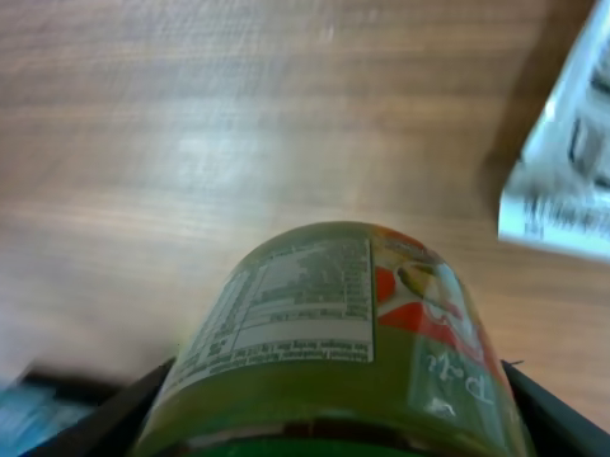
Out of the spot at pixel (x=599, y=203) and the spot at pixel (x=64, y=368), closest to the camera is the spot at pixel (x=599, y=203).
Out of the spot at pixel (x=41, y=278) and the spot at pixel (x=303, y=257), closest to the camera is the spot at pixel (x=303, y=257).
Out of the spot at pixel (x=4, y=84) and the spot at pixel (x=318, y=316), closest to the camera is the spot at pixel (x=318, y=316).
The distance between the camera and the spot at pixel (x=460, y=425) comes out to 5.5 cm.
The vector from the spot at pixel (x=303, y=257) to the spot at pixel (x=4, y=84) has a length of 15.7 cm.
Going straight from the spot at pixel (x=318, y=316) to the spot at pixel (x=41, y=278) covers 27.3 cm.
